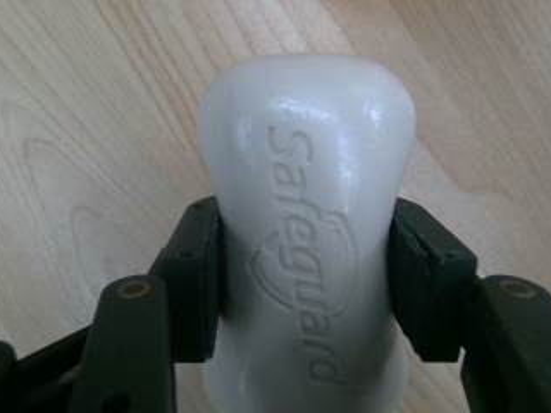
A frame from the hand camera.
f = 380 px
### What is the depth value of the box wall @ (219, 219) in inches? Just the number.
No box wall in view.

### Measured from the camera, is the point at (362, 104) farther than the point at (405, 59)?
No.

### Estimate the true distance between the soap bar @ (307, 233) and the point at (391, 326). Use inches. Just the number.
1.2

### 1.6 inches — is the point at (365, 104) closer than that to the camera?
No.

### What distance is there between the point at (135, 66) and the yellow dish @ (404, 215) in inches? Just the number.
No yellow dish in view.

